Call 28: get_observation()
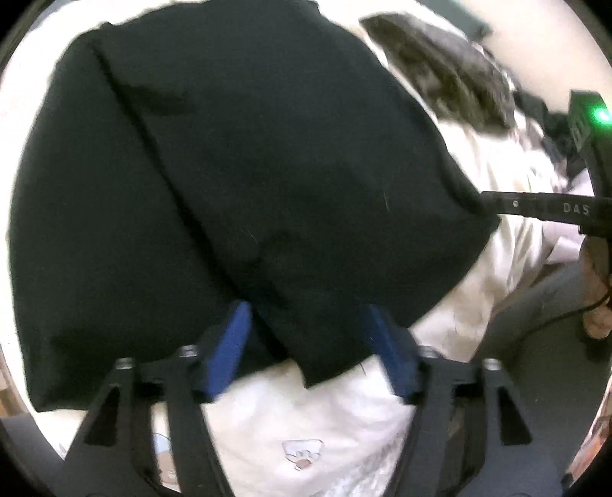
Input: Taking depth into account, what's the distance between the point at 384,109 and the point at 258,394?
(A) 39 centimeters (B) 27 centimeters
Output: (B) 27 centimeters
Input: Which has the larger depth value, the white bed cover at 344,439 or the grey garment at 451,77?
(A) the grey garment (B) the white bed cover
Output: (A) the grey garment
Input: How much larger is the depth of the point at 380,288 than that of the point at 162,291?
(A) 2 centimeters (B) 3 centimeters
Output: (B) 3 centimeters
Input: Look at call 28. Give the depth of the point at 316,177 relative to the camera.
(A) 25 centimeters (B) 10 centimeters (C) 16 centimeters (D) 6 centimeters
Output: (C) 16 centimeters
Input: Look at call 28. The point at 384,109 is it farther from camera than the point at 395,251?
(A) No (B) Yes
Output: (B) Yes
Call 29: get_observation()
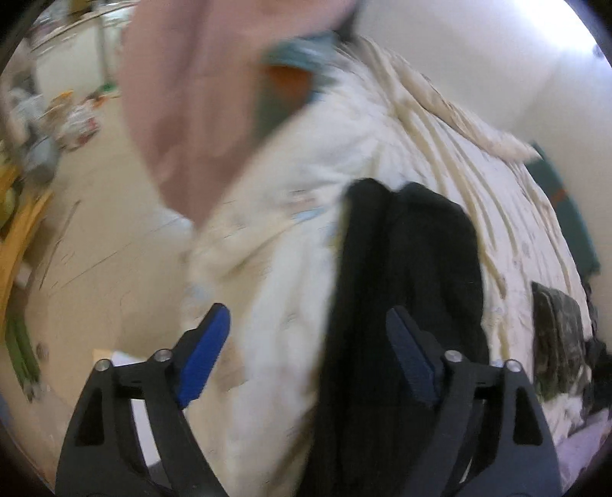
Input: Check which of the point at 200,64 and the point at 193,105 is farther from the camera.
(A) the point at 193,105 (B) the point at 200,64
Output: (A) the point at 193,105
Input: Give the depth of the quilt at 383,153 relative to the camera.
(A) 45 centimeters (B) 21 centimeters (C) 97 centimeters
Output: (A) 45 centimeters
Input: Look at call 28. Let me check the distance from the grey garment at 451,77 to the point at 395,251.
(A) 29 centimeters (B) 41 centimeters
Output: (A) 29 centimeters
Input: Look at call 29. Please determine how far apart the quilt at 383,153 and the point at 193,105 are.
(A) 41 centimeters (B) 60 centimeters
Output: (A) 41 centimeters
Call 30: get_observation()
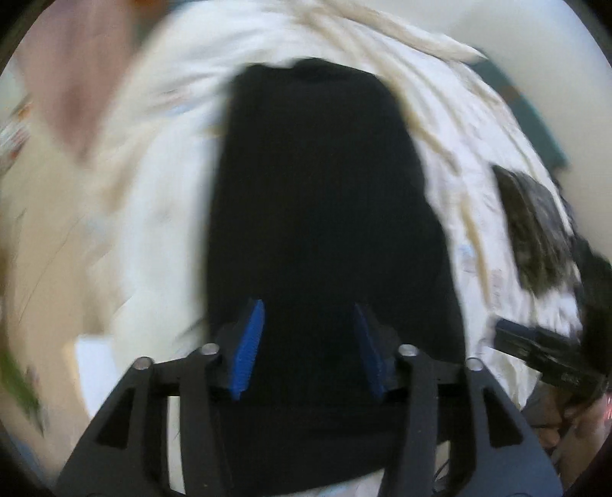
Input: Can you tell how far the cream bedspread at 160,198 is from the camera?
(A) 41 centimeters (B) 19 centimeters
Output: (B) 19 centimeters
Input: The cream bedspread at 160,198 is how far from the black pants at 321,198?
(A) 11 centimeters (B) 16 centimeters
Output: (B) 16 centimeters
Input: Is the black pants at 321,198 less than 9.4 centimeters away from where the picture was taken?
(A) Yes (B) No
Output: (B) No
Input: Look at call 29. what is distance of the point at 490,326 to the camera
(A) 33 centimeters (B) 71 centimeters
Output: (A) 33 centimeters
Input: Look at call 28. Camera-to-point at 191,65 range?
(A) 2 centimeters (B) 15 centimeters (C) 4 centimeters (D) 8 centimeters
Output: (B) 15 centimeters
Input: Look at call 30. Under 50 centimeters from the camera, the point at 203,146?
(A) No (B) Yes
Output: (B) Yes
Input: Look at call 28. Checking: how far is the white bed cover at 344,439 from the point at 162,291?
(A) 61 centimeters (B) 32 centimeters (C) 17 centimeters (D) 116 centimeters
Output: (C) 17 centimeters
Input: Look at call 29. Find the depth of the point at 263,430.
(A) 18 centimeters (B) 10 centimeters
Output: (A) 18 centimeters
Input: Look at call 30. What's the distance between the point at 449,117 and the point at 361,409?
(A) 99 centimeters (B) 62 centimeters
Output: (B) 62 centimeters
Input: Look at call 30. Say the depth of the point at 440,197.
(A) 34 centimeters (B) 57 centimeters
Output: (A) 34 centimeters
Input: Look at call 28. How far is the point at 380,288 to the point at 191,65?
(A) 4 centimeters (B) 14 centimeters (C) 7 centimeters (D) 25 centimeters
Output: (D) 25 centimeters
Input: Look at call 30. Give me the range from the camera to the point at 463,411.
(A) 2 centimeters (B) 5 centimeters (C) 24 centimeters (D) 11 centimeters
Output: (B) 5 centimeters
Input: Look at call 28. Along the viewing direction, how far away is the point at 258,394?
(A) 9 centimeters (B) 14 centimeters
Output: (B) 14 centimeters
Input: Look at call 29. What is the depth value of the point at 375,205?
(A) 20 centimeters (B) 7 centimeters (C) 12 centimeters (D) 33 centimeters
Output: (D) 33 centimeters
